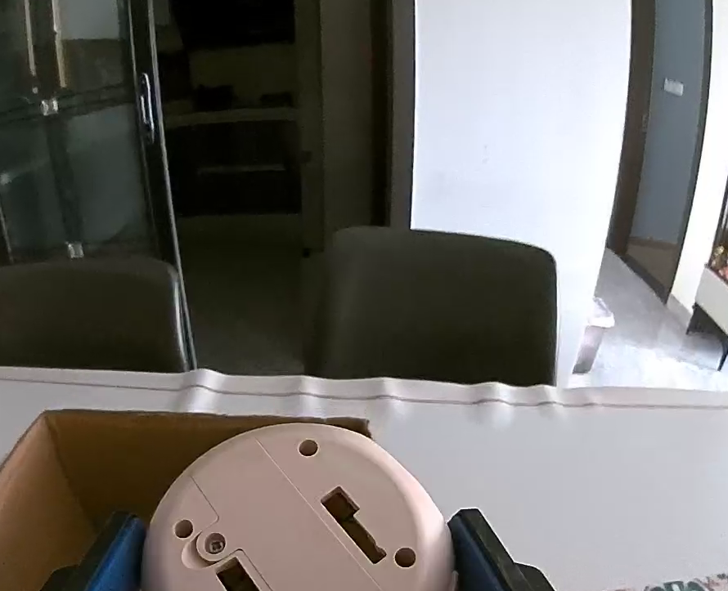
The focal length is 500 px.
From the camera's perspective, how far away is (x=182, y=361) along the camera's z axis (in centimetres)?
65.1

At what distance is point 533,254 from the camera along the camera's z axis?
764 millimetres

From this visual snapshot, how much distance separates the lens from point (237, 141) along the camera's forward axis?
3.103m

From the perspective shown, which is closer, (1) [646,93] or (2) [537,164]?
(2) [537,164]

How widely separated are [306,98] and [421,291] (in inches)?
39.06

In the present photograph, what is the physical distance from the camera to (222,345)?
6.583 feet

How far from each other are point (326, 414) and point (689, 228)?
9.044 ft

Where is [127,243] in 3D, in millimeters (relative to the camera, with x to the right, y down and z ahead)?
(-778, -198, 1553)

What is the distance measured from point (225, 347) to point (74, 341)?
134.4 centimetres

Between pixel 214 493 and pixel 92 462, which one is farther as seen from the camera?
pixel 92 462

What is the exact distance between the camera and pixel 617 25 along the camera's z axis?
3.783ft

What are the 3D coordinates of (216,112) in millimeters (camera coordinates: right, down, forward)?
(-896, -1205, 2999)

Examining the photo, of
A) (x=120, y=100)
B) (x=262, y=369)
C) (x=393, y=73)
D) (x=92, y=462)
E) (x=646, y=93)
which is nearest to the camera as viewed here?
(x=92, y=462)

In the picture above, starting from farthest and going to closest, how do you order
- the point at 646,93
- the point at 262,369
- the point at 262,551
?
the point at 646,93, the point at 262,369, the point at 262,551

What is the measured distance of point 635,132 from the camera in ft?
10.372

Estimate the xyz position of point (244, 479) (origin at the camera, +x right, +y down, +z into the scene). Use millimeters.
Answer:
(-26, 40, 103)

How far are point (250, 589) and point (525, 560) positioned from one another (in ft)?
1.247

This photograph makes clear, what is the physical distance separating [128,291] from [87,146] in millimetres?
1042

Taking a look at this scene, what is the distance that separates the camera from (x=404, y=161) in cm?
133.4

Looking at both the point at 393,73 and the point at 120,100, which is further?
the point at 120,100

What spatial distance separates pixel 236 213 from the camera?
330.1 centimetres

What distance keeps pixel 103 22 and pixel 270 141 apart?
1.907m

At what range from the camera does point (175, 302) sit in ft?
2.126
